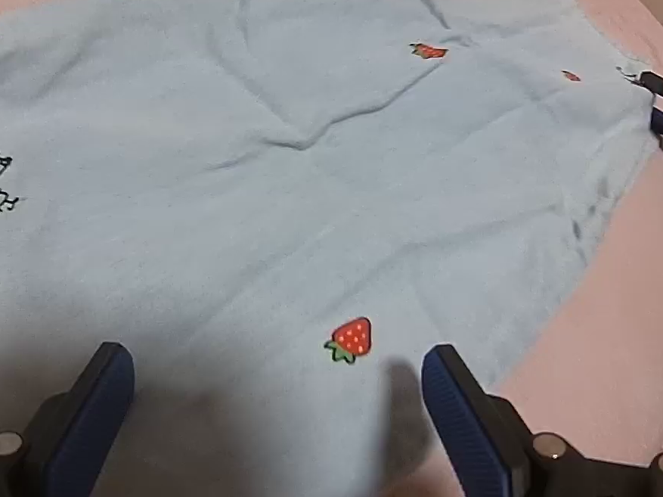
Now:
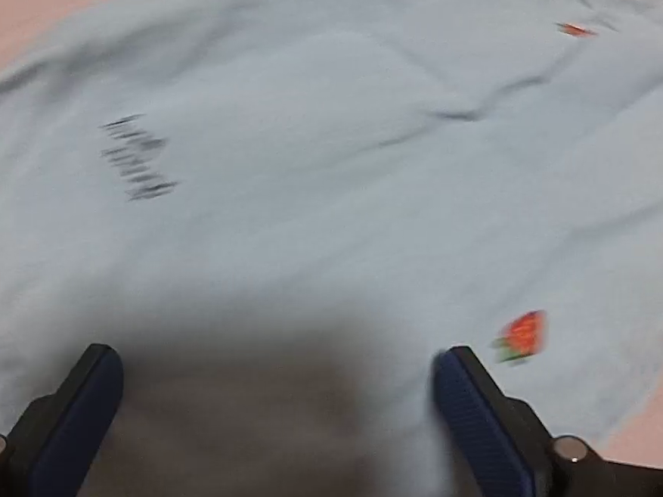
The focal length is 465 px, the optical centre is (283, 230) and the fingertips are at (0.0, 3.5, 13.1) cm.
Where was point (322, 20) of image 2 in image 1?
[173, 48]
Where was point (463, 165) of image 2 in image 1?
[292, 186]
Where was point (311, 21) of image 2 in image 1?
[163, 49]
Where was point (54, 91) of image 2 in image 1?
out of view
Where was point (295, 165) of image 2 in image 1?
[134, 185]
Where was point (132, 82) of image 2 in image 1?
out of view
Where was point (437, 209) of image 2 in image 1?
[265, 226]
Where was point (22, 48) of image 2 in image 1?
out of view
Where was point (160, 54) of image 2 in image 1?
[25, 77]
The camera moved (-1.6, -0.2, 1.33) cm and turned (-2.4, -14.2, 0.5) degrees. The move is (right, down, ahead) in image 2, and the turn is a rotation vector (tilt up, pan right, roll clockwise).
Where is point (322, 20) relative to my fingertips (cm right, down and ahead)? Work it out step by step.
In image 1: (173, 48)
Lens distortion: too large to triangulate
Depth by eye ≈ 16.4 cm
Right of the camera ≈ 1.5 cm
Down from the camera ≈ -8.0 cm
Offset = (right, down, depth) − fingertips = (1.5, -8.0, 16.4) − (0.0, 3.5, 13.1) = (1.5, -11.5, 3.3) cm
If I closed now, would that point be between the fingertips? no
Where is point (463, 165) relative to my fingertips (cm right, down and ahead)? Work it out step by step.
In image 1: (292, 186)
Lens distortion: too large to triangulate
Depth by eye ≈ 14.8 cm
Right of the camera ≈ 6.1 cm
Down from the camera ≈ -2.2 cm
Offset = (right, down, depth) − fingertips = (6.1, -2.2, 14.8) − (0.0, 3.5, 13.1) = (6.1, -5.7, 1.7) cm
If I closed now, would that point be between the fingertips? no
